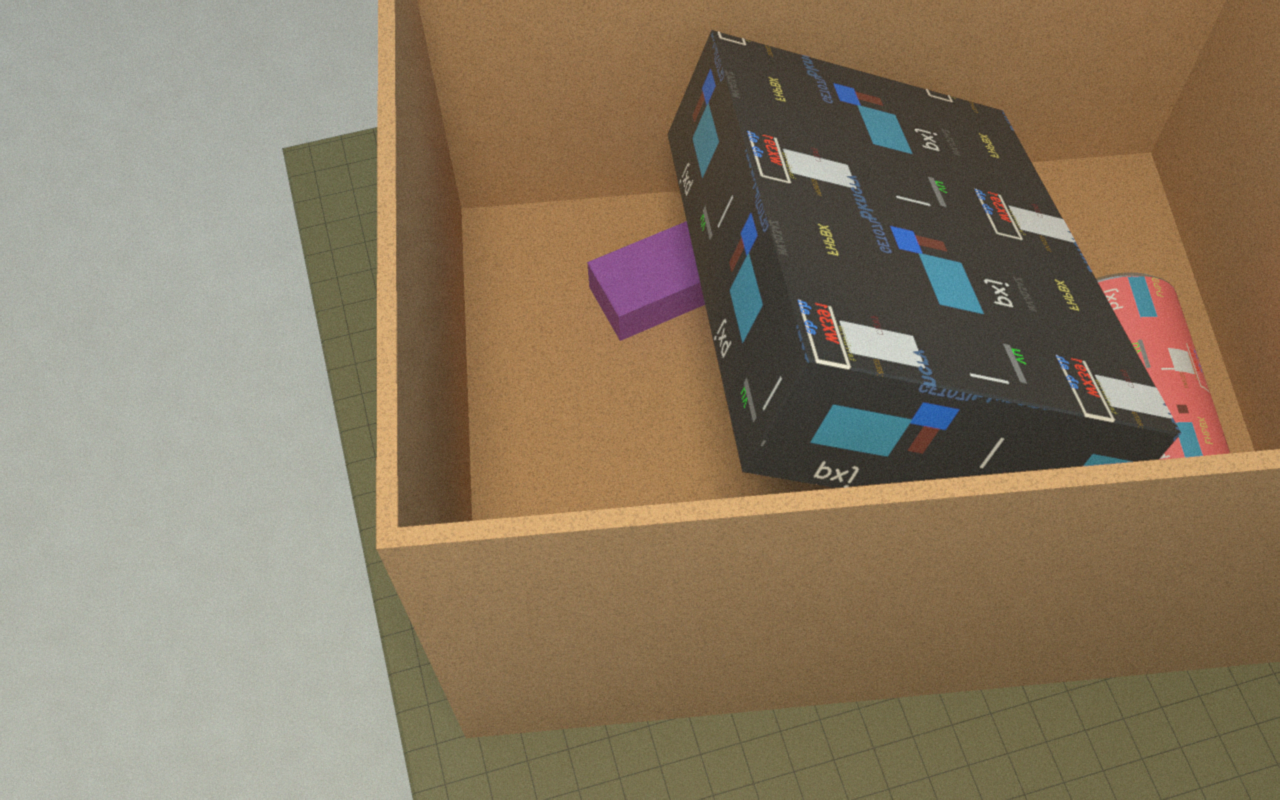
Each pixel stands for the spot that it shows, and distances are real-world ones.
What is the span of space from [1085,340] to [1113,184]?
24.9 centimetres

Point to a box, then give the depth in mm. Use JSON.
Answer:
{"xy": [893, 283], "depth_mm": 521}

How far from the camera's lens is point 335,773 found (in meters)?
1.39

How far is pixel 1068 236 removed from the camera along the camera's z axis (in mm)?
600

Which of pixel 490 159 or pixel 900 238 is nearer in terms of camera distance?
pixel 900 238

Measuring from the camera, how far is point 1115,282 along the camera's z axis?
2.111 ft

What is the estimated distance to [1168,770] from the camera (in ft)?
1.97

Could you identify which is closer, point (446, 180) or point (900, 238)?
point (900, 238)

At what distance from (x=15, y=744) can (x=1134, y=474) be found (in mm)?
1315

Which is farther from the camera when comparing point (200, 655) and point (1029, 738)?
point (200, 655)

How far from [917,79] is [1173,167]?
0.16m

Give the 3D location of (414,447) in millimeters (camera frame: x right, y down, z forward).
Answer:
(-79, 17, 477)

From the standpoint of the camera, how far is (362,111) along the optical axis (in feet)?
5.97

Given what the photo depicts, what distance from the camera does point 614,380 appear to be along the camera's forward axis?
0.70m

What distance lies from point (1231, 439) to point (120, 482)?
1254mm

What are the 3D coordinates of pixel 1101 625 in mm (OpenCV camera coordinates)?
(187, 92, 552)

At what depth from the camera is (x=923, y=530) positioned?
0.45m

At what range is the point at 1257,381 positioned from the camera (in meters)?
0.66
